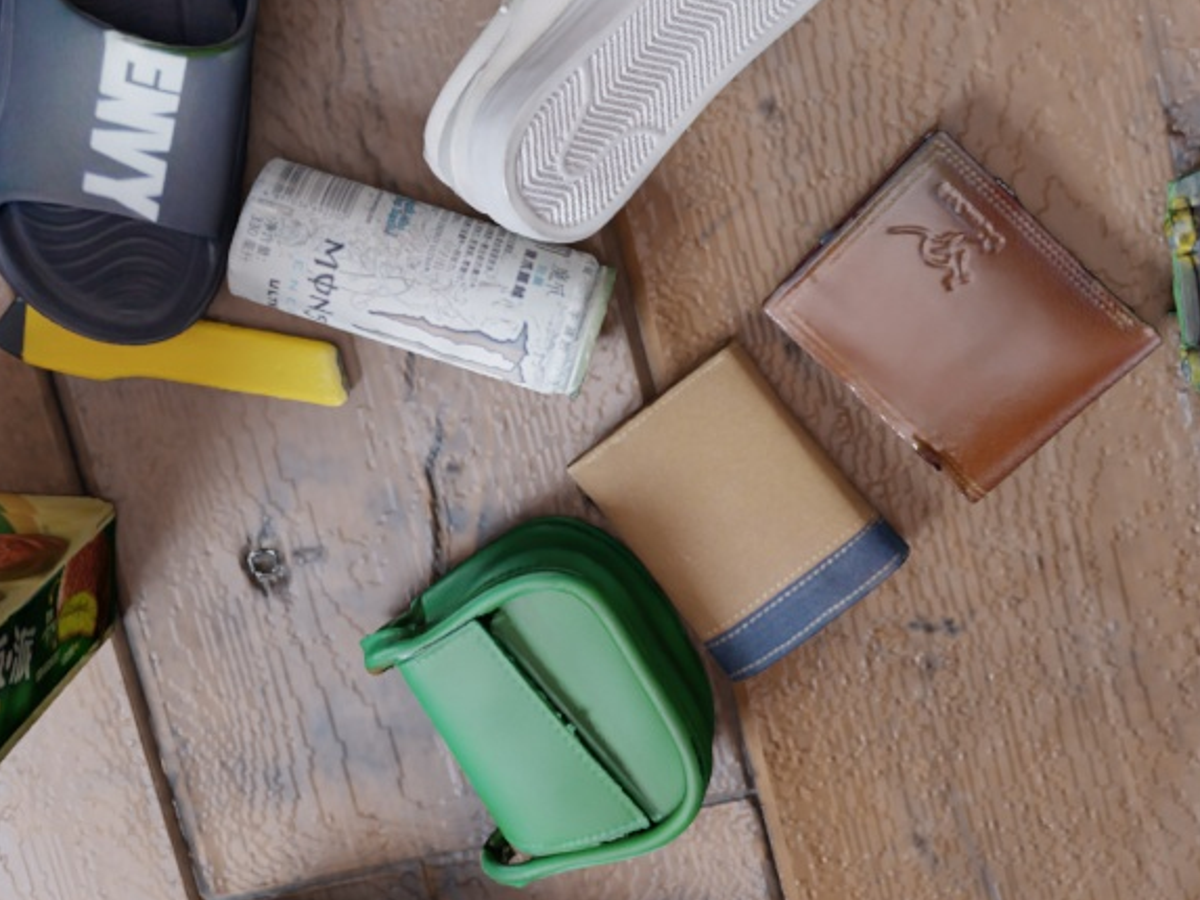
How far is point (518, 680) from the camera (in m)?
0.750
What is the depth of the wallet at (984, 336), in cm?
75.3
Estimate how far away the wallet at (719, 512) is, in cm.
77.5
